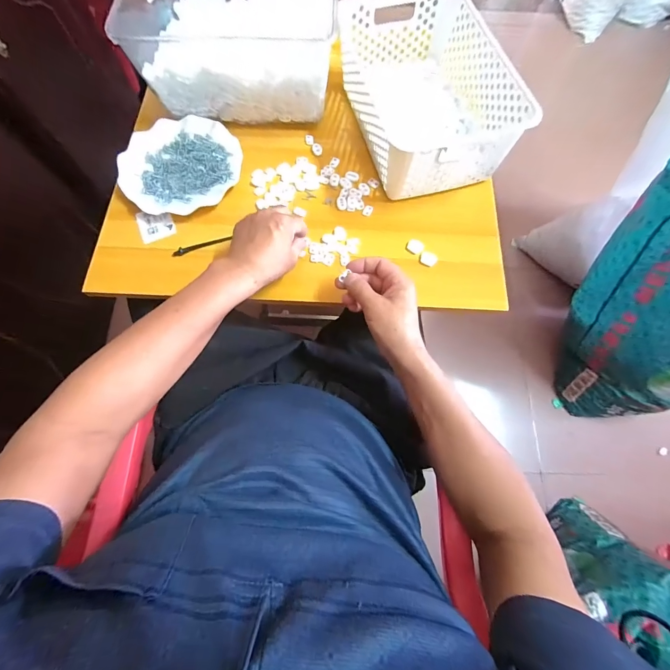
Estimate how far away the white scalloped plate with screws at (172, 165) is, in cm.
53.0
